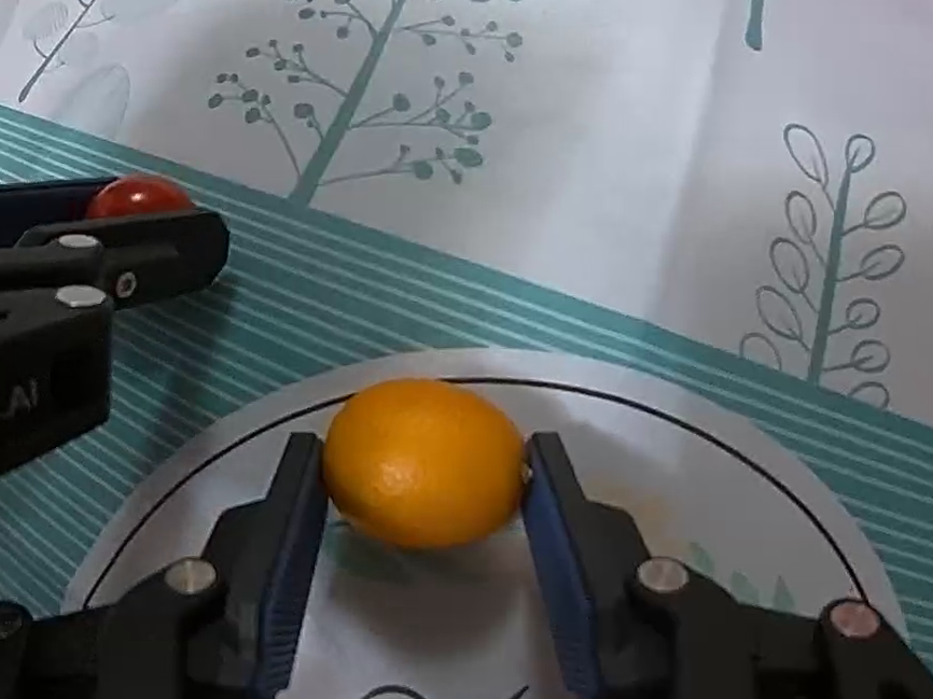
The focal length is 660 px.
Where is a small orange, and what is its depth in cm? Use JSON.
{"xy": [423, 478], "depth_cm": 10.3}
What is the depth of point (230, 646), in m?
0.066
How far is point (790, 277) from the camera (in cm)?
13.2
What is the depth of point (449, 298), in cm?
14.3
